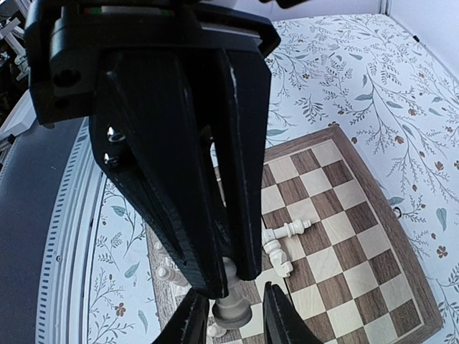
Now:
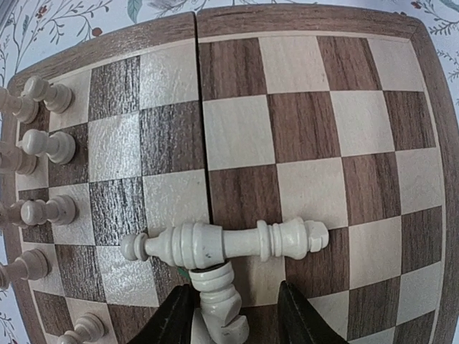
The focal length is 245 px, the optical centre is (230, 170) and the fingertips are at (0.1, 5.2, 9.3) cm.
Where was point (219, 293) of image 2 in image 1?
[276, 250]
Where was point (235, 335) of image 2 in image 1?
[287, 268]
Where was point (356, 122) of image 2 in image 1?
[313, 183]
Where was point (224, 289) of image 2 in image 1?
[277, 249]
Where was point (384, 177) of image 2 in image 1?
[330, 199]
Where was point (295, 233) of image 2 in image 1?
[298, 223]
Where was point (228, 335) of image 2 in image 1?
[284, 267]
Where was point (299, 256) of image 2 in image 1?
[301, 231]
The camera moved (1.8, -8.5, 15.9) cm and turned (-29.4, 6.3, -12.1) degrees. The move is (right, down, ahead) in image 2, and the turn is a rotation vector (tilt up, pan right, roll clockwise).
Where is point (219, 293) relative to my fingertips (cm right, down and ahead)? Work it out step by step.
Match in image 1: (276, 250)
Lens distortion: noticeable, but triangulation still works here
Without the rotation = (276, 250) rotated by (29.4, -6.3, 12.1) degrees = (243, 126)
Disparity in y = 126 - 293 = -167 px
Pixels from centre = 126 - 170 = -44 px
Depth = (focal length · move down - pixels from centre · move ahead) / disparity = (245 · (-8.5) - (-44) · 15.9) / (-167) = (-2082.5 - (-699.6)) / (-167) = -1382.9 / (-167) = 8.3 cm
Right of the camera ≈ -0.4 cm
Down from the camera ≈ 4.5 cm
From the fingertips = (right, down, depth) - fingertips = (-0.4, 4.5, 8.3) - (0.1, 5.2, 9.3) = (-0.5, -0.7, -1.0) cm
Between the fingers? maybe
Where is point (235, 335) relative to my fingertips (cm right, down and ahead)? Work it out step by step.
Match in image 1: (287, 268)
Lens distortion: noticeable, but triangulation still works here
Without the rotation = (287, 268) rotated by (29.4, -6.3, 12.1) degrees = (249, 144)
Disparity in y = 144 - 335 = -191 px
Pixels from centre = 144 - 170 = -26 px
Depth = (focal length · move down - pixels from centre · move ahead) / disparity = (245 · (-8.5) - (-26) · 15.9) / (-191) = (-2082.5 - (-413.4)) / (-191) = -1669.1 / (-191) = 8.7 cm
Right of the camera ≈ 0.2 cm
Down from the camera ≈ 7.0 cm
From the fingertips = (right, down, depth) - fingertips = (0.2, 7.0, 8.7) - (0.1, 5.2, 9.3) = (0.1, 1.8, -0.6) cm
Between the fingers? maybe
